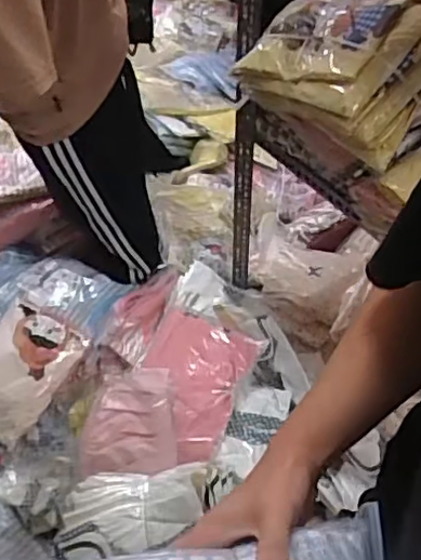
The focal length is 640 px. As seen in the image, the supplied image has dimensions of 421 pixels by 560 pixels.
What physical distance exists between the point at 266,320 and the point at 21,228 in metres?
0.632

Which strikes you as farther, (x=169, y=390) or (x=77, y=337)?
(x=77, y=337)

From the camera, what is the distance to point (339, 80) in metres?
0.804

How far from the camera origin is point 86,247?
1.535 meters

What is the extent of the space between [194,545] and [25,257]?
46.39 inches

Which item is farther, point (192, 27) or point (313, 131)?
point (192, 27)

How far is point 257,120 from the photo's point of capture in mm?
1047

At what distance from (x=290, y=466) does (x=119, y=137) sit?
54.83 inches

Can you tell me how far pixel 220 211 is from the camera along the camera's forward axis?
1559mm

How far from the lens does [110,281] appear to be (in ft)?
4.699

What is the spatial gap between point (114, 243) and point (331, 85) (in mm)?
594

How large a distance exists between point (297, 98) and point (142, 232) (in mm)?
605

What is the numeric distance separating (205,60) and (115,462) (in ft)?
4.185

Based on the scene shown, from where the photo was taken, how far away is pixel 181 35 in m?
2.073

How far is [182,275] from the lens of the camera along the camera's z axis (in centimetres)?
142.4

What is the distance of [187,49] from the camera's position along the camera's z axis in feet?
6.699

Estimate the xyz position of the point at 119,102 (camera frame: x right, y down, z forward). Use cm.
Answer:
(-24.0, -47.5, 169.5)

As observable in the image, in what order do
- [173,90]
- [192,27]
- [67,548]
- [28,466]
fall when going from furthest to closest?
[192,27] → [173,90] → [28,466] → [67,548]

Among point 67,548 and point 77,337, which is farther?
point 77,337

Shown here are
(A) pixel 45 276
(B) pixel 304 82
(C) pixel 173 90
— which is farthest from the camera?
(C) pixel 173 90

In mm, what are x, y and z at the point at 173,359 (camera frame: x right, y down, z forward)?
(-70, 154, 1264)

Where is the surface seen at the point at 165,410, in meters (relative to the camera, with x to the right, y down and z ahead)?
(-0.084, 0.244, 1.225)

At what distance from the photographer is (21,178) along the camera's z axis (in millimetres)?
1515
